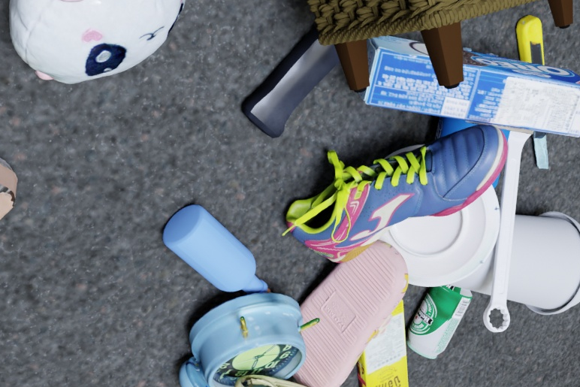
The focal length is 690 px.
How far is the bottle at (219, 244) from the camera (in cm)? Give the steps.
Edges: (175, 213), (264, 292)
Real span across the view ≈ 11.6 cm
Span in pixels = sqrt((264 - 175)^2 + (292 - 213)^2) = 119 px
Depth = focal length * real span / span in pixels = 690 * 11.6 / 119 = 67.3 cm
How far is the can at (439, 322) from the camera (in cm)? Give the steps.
Edges: (454, 286), (418, 354)
Real span across the view ≈ 9.7 cm
Span in pixels = sqrt((454 - 418)^2 + (354 - 286)^2) = 77 px
Depth = focal length * real span / span in pixels = 690 * 9.7 / 77 = 86.9 cm
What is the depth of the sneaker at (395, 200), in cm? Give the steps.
Edges: (287, 230), (503, 134)
Real span across the view ≈ 22.6 cm
Span in pixels = sqrt((503 - 287)^2 + (230 - 134)^2) = 236 px
Depth = focal length * real span / span in pixels = 690 * 22.6 / 236 = 66.1 cm
